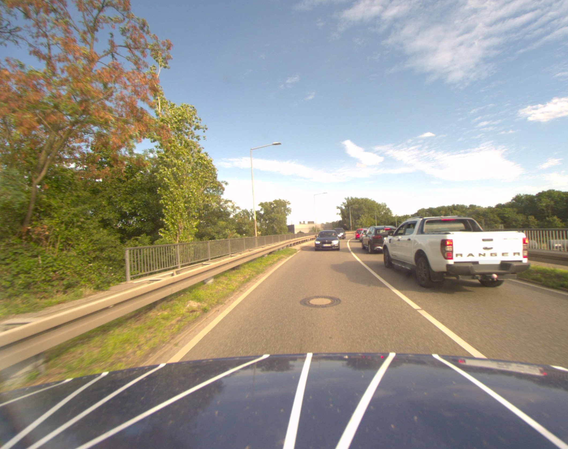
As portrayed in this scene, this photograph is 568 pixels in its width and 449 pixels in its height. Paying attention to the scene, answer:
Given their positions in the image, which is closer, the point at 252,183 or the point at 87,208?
the point at 87,208

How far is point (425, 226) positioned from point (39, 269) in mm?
9798

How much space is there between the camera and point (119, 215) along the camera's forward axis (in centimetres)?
1416

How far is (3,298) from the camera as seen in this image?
244 inches

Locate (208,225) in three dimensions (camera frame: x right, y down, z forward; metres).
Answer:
(-5.92, 0.07, 20.51)

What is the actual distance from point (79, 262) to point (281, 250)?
33.7 feet

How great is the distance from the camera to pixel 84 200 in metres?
8.24

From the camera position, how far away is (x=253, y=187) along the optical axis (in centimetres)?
2108

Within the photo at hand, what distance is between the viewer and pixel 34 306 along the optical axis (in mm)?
6357

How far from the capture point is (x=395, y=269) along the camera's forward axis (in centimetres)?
890

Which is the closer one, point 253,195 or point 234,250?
point 234,250

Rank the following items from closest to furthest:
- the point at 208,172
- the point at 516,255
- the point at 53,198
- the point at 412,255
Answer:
the point at 516,255 → the point at 412,255 → the point at 53,198 → the point at 208,172

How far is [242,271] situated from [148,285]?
2.84m

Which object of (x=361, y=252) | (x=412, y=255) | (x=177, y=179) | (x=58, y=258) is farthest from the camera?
(x=361, y=252)

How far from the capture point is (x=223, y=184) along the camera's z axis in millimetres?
21417

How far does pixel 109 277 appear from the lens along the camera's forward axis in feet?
28.5

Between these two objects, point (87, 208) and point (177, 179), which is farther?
point (177, 179)

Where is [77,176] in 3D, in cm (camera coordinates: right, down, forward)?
(-642, -150, 854)

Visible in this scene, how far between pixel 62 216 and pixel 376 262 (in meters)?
11.2

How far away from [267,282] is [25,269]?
5.81 metres

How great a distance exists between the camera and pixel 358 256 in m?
13.5

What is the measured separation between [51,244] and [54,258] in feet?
1.29

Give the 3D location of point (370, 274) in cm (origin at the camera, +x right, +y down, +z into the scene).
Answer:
(307, 176, 825)
